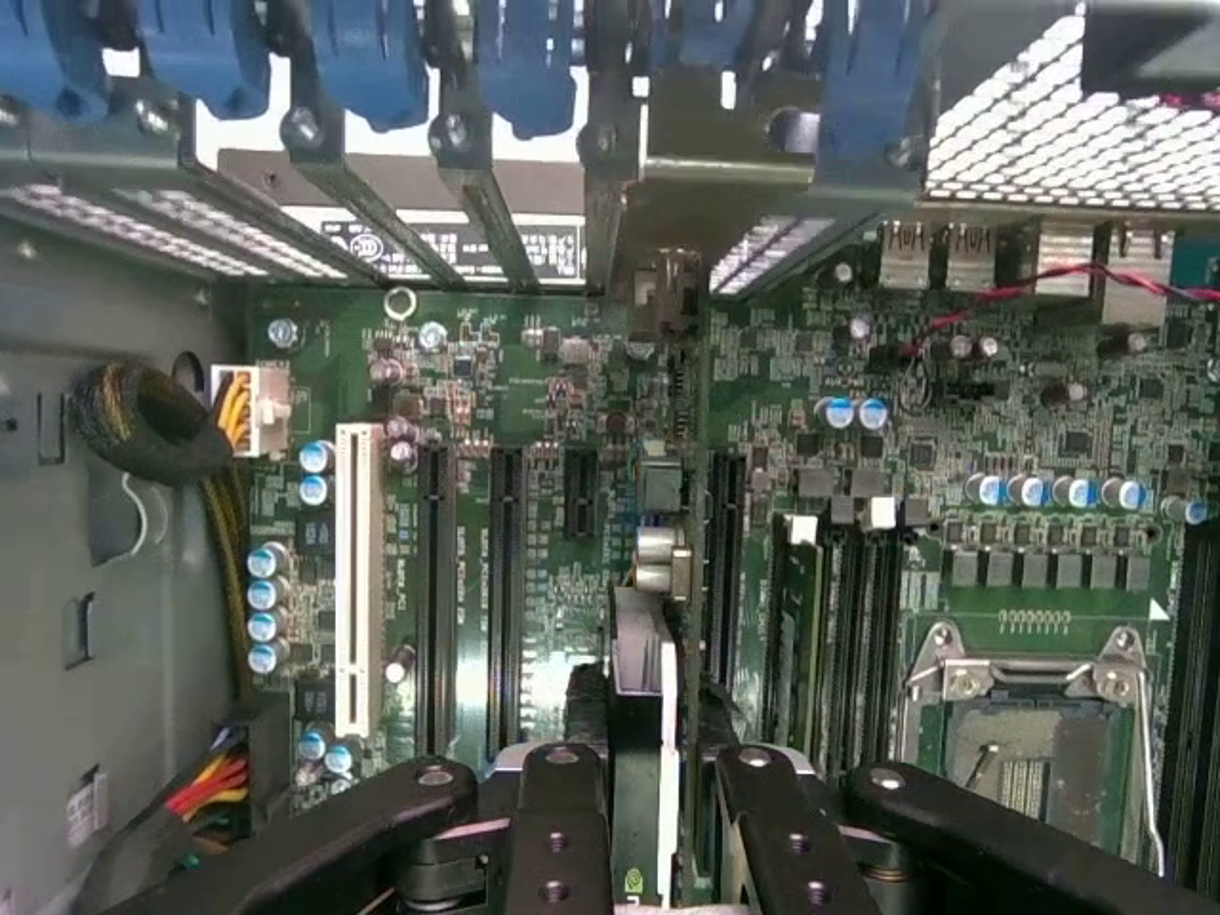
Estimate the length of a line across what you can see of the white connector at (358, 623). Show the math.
Real size ≈ 8.5 cm
Edge pixels: (358, 734), (360, 424)
Size in pixels = sqrt((360 - 358)^2 + (734 - 424)^2) = 310 px
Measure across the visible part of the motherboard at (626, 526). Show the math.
Real size ≈ 27.3 cm
Edge pixels: (254, 502), (1181, 562)
Size in pixels = sqrt((1181 - 254)^2 + (562 - 502)^2) = 929 px
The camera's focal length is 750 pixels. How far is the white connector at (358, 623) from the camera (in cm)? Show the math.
Distance = focal length * real size / size in pixels = 750 * 8.5 / 310 = 20.6 cm
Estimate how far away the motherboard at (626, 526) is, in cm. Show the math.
Distance = focal length * real size / size in pixels = 750 * 27.3 / 929 = 22.0 cm
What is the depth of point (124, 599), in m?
0.170
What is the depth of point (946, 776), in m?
0.223
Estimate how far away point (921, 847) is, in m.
0.093
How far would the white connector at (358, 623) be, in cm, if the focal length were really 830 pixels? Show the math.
Distance = focal length * real size / size in pixels = 830 * 8.5 / 310 = 22.8 cm
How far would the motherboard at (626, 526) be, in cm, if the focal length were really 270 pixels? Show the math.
Distance = focal length * real size / size in pixels = 270 * 27.3 / 929 = 7.9 cm
